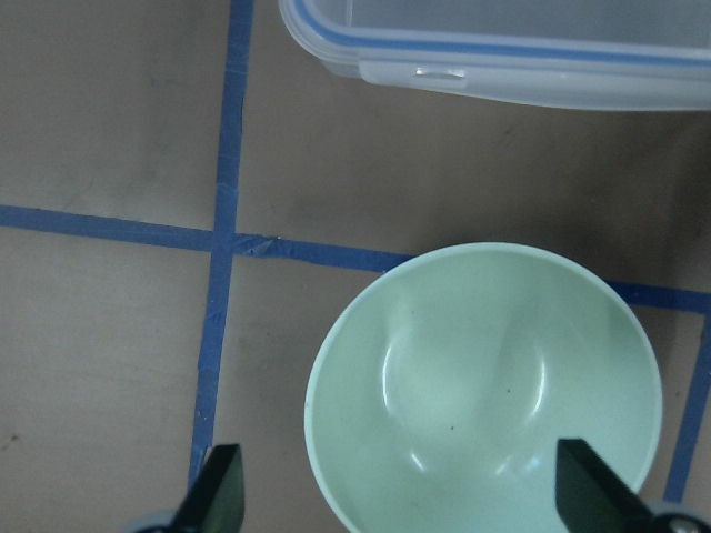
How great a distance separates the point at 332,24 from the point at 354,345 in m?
0.128

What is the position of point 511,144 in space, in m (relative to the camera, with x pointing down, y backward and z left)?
(-0.055, -0.235, -0.070)

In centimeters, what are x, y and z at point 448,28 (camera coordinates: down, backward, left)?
(-10.4, -22.6, -4.0)

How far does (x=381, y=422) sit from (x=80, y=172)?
0.596ft

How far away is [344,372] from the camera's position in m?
0.221

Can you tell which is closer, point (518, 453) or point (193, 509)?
point (193, 509)

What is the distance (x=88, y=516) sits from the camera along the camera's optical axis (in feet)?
0.867

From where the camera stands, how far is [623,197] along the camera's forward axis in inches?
9.39

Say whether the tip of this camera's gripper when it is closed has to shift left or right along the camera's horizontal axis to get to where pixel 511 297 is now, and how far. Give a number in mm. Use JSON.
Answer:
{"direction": "right", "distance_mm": 57}

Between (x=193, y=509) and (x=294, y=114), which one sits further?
(x=294, y=114)

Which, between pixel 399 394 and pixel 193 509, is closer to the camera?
pixel 193 509

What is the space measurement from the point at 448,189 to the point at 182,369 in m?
0.154

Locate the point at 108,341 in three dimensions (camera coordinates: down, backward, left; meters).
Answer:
(0.036, -0.250, 0.121)

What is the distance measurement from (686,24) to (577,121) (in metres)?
0.061

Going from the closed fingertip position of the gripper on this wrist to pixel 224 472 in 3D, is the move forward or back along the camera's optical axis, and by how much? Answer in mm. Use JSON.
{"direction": "back", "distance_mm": 32}

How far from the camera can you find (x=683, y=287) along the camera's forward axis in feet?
0.804

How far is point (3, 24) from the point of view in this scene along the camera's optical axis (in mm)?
227

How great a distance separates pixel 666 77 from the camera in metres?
0.160

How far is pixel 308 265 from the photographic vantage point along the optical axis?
0.244 meters

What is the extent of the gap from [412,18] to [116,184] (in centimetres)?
15.3

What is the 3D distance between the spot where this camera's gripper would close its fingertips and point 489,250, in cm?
7.8

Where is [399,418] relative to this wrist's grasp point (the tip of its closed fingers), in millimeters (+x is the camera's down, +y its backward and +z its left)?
(16, -91, -8)

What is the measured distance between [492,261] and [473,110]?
7.4 cm

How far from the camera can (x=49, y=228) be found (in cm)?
24.1

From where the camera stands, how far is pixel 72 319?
0.248 m
